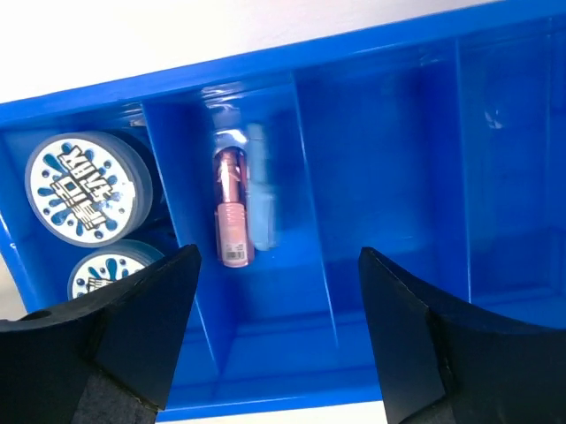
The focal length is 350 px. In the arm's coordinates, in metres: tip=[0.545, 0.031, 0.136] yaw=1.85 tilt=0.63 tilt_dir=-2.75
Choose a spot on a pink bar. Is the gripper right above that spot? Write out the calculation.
Pink bar: pixel (232, 211)
Spot straight below the gripper: (295, 201)
Offset right in the picture: about -0.042 m
Offset up in the picture: about -0.006 m
Picture right, in the arm's axes = (cos(yaw), sin(yaw)) = (cos(1.85), sin(1.85)) = (-0.276, 0.961)
Picture up, in the arm's axes = (-sin(yaw), cos(yaw)) = (-0.961, -0.276)
Move = offset right * picture right + offset up * picture up = -0.042 * (-0.276, 0.961) + (-0.006) * (-0.961, -0.276) = (0.017, -0.039) m
New position = tip + move = (0.545, 0.031) + (0.017, -0.039) = (0.562, -0.008) m
Length of the move = sqrt(0.017^2 + (-0.039)^2) = 0.043 m
Lined up (within 0.02 m)? 0.043 >= 0.02, so no
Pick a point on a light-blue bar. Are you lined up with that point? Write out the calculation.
Light-blue bar: pixel (263, 200)
Spot straight below the gripper: (295, 201)
Offset right in the picture: about -0.021 m
Offset up in the picture: about 0.003 m
Picture right, in the arm's axes = (cos(yaw), sin(yaw)) = (cos(1.85), sin(1.85)) = (-0.276, 0.961)
Picture up, in the arm's axes = (-sin(yaw), cos(yaw)) = (-0.961, -0.276)
Move = offset right * picture right + offset up * picture up = -0.021 * (-0.276, 0.961) + 0.003 * (-0.961, -0.276) = (0.003, -0.021) m
New position = tip + move = (0.545, 0.031) + (0.003, -0.021) = (0.548, 0.010) m
Length of the move = sqrt(0.003^2 + (-0.021)^2) = 0.021 m
Lined up (within 0.02 m)? 0.021 >= 0.02, so no
